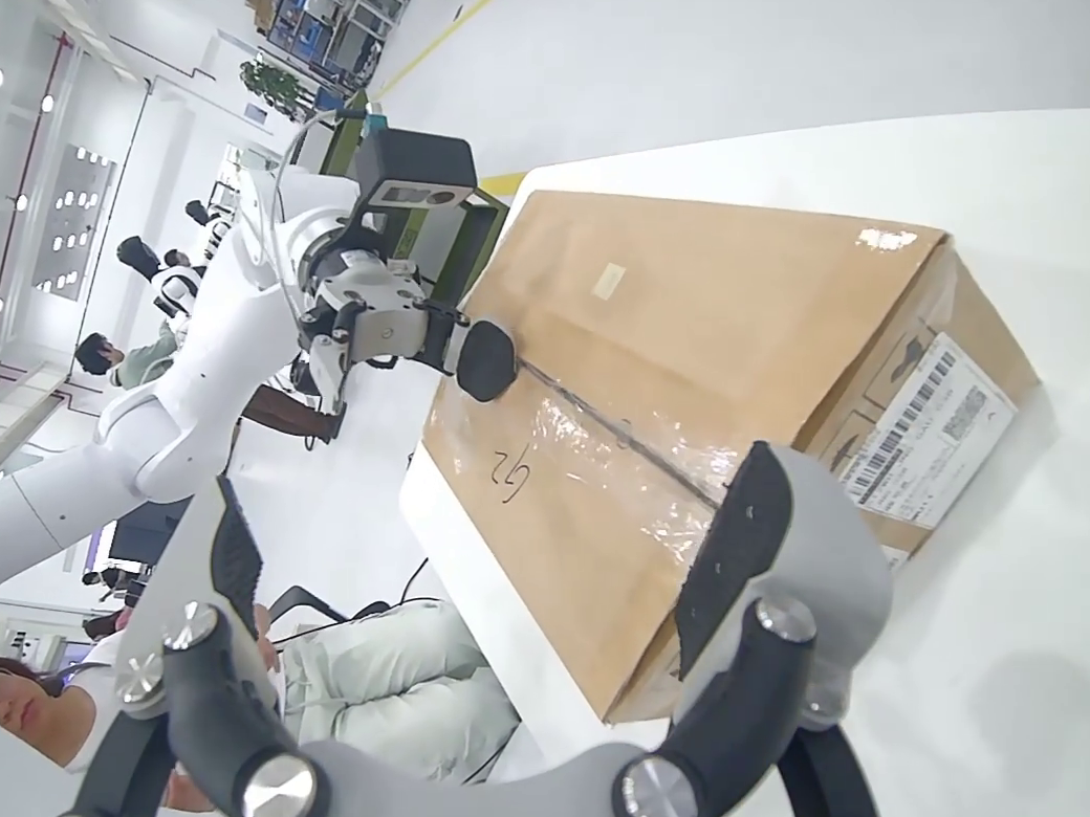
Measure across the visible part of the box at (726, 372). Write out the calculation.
True span ~ 28.7 cm
Edges: (479, 531), (944, 233)
Span in pixels = sqrt((944 - 479)**2 + (531 - 233)**2) = 552 px
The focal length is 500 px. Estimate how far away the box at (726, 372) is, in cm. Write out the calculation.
Depth = focal length * true span / span in pixels = 500 * 28.7 / 552 = 26.0 cm
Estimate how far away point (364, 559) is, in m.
2.47
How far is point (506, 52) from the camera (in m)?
2.56
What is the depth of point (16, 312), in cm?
518.9
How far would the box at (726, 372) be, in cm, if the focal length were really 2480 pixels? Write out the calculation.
Depth = focal length * true span / span in pixels = 2480 * 28.7 / 552 = 128.9 cm
